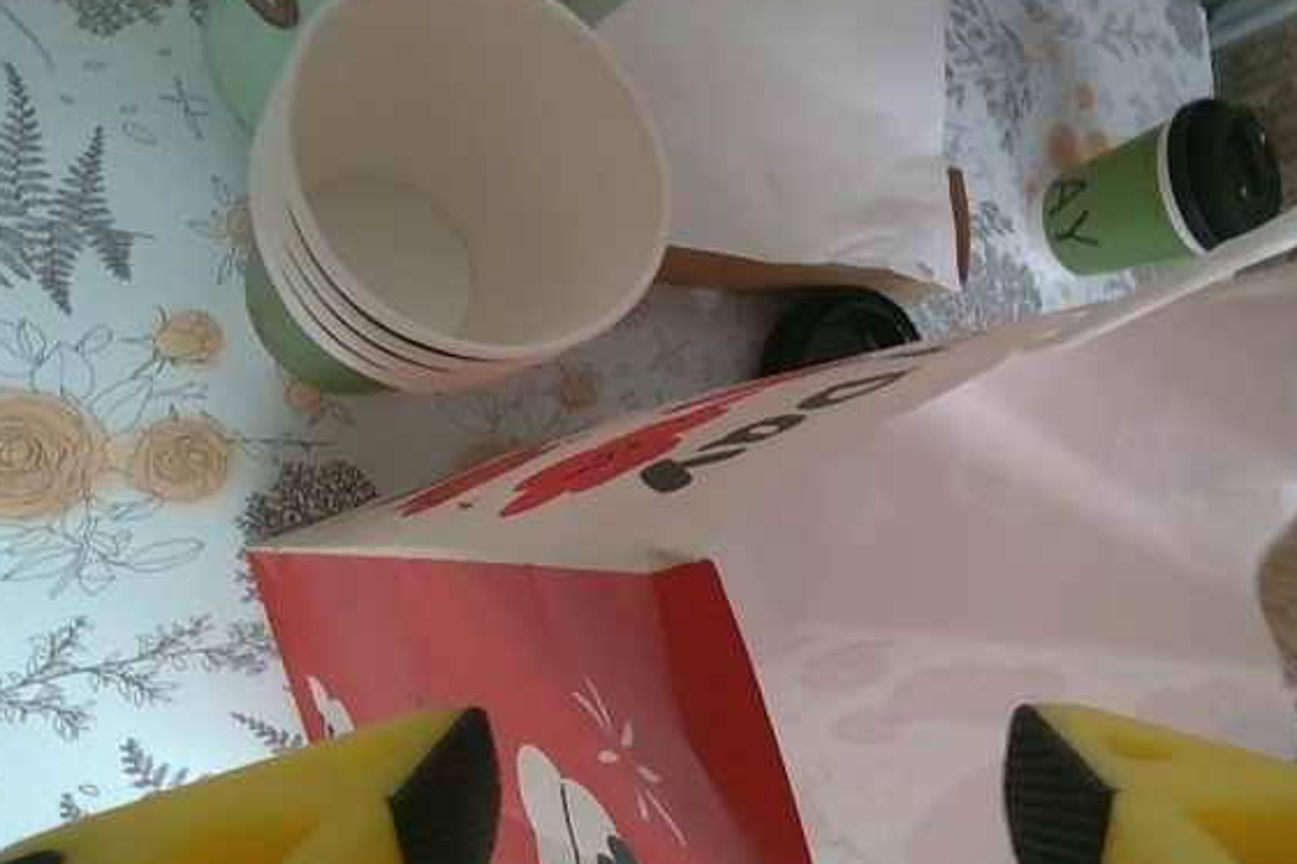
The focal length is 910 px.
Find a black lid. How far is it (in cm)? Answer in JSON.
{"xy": [837, 323], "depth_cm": 42.0}
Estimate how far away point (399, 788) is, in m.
0.073
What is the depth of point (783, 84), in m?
0.402
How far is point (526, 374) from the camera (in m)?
0.362
